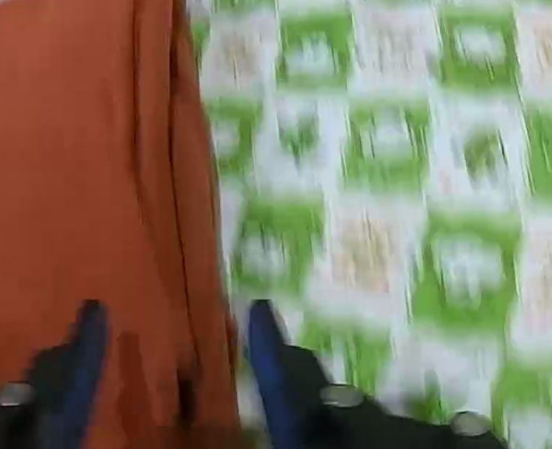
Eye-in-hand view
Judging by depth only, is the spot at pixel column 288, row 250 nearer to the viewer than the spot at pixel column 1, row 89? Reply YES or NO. YES
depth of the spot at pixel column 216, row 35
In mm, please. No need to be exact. ~231 mm
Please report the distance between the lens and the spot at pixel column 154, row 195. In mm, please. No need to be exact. ~167 mm
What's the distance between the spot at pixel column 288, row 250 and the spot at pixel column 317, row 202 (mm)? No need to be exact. ~24 mm
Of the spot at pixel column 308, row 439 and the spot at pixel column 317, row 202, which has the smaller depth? the spot at pixel column 308, row 439
